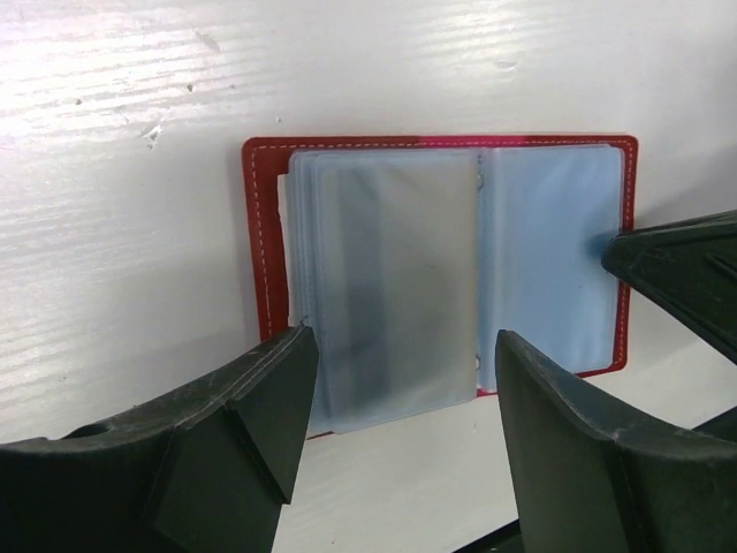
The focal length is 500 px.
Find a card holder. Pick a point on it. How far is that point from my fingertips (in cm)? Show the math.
Where the fingertips would meet: at (403, 337), depth ≈ 14.9 cm
Card holder: at (447, 239), depth ≈ 17.3 cm
Forward = object depth - fingertip depth = 17.3 - 14.9 = 2.4 cm
Right of the fingertips ≈ 1.4 cm
Down from the fingertips ≈ -3.1 cm
Distance = √(forward² + right² + down²) = √(2.4² + 1.4² + (-3.1)²) = 4.2 cm
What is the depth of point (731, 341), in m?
0.17
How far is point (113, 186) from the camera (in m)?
0.14
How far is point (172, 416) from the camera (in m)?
0.08
